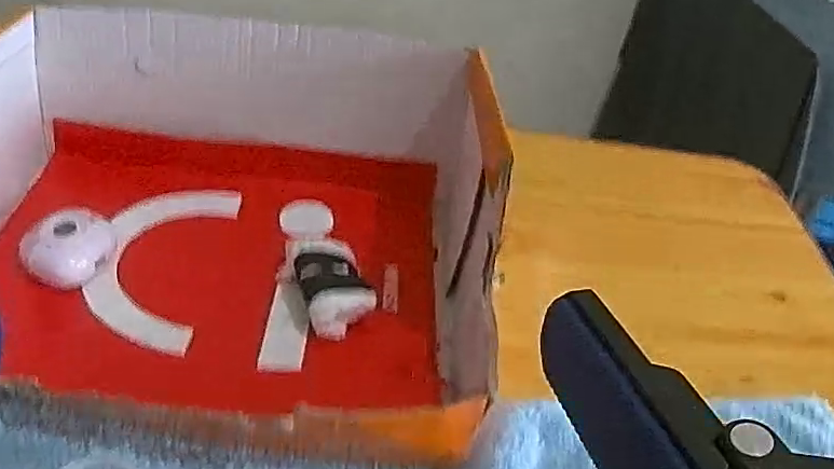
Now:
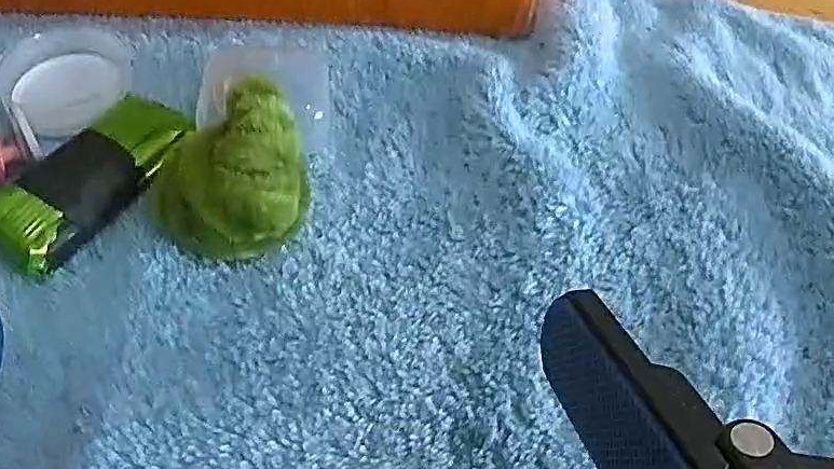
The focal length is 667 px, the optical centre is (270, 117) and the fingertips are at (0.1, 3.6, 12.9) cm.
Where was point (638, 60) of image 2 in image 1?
out of view
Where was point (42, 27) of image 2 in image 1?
[81, 437]
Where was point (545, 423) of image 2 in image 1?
out of view
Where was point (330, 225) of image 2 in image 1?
out of view
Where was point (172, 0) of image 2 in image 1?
[183, 428]
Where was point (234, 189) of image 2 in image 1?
out of view
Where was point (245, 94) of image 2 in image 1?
out of view
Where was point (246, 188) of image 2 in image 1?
out of view
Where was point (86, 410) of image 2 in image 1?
out of view
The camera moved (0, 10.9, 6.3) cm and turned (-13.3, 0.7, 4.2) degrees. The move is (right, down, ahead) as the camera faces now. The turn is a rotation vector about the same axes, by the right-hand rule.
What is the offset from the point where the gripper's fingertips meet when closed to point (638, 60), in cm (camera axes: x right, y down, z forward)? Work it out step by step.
In image 1: out of view, so can't triangulate
Estimated depth ~ 19.4 cm
Right of the camera ~ 12.0 cm
Down from the camera ~ -1.8 cm
Offset = (right, down, depth) - fingertips = (12.0, -1.8, 19.4) - (0.1, 3.6, 12.9) = (11.9, -5.4, 6.5) cm
Between the fingers? no
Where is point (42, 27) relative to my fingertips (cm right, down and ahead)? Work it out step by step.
In image 1: (81, 437)
Lens distortion: too large to triangulate
Estimated depth ~ 21.0 cm
Right of the camera ~ -7.5 cm
Down from the camera ~ -3.0 cm
Offset = (right, down, depth) - fingertips = (-7.5, -3.0, 21.0) - (0.1, 3.6, 12.9) = (-7.6, -6.6, 8.1) cm
Between the fingers? no
